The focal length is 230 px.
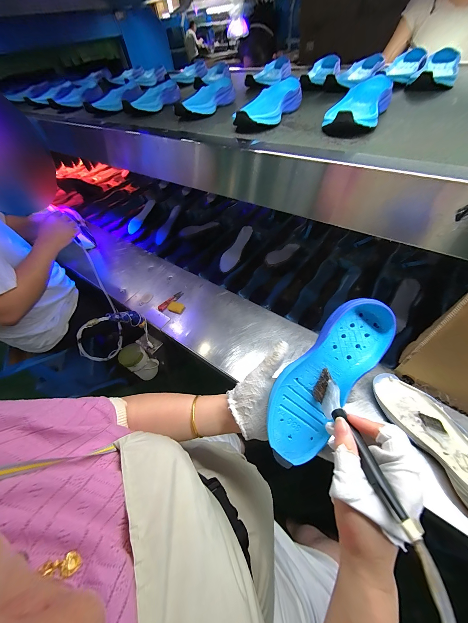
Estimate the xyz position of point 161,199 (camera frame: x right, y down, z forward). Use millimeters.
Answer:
(-424, -666, 1351)

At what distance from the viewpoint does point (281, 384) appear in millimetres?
310

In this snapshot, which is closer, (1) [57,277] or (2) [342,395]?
(2) [342,395]

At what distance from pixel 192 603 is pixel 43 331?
0.969 m

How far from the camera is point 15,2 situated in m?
0.921

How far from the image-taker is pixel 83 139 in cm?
68.7

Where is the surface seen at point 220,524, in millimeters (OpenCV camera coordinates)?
(-14, 232, 248)

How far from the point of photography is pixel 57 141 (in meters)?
0.777

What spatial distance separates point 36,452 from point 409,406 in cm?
63.6

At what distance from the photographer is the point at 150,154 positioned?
0.557m

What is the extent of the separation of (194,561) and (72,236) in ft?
2.943

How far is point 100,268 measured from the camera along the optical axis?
37.20 inches

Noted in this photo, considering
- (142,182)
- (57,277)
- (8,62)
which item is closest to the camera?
(57,277)

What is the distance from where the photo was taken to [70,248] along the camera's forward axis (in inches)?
37.16

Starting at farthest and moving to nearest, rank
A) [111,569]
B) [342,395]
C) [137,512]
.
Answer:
[342,395] → [137,512] → [111,569]

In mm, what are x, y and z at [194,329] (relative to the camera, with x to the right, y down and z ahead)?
(-123, 55, 711)

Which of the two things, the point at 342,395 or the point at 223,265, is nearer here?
the point at 342,395

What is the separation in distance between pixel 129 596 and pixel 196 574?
0.177 ft

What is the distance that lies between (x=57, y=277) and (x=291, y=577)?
1125mm

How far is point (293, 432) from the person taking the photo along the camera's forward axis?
29.7 cm

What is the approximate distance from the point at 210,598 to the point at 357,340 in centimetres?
29.2

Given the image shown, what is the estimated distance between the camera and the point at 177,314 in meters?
0.747

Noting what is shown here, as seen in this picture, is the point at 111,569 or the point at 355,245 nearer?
the point at 111,569
